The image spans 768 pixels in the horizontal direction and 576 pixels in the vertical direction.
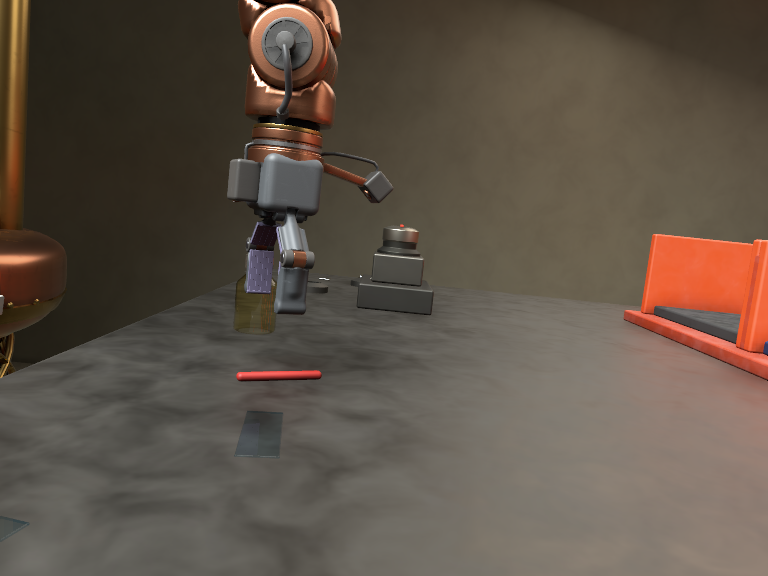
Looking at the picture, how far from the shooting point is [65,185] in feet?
9.523

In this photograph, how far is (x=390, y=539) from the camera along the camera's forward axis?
0.973 ft

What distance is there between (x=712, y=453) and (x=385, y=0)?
2.763m

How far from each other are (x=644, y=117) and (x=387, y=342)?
2.577 metres

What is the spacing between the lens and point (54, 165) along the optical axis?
2892 millimetres

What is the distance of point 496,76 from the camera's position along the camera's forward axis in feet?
9.303

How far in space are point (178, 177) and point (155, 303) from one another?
629 mm

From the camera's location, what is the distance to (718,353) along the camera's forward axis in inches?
34.96

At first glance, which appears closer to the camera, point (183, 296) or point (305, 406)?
point (305, 406)

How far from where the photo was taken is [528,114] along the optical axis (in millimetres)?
2855

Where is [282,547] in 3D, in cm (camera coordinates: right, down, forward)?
(-4.7, 12.1, 28.0)

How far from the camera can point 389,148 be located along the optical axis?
2876 mm

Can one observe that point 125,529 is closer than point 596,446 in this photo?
Yes

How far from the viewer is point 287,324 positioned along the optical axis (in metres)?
0.821

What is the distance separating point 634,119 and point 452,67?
0.901 metres

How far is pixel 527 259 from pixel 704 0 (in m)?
1.442

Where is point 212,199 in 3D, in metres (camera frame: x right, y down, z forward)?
(-0.830, -0.429, 2.907)

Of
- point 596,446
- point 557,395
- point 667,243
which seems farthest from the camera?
point 667,243

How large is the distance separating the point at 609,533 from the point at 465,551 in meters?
0.089

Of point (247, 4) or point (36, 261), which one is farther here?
point (36, 261)

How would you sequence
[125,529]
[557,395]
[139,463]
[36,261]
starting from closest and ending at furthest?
[125,529] < [139,463] < [557,395] < [36,261]

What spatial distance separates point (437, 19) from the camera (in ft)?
9.211

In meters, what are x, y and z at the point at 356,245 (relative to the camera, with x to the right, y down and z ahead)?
(-0.134, -0.207, 2.929)
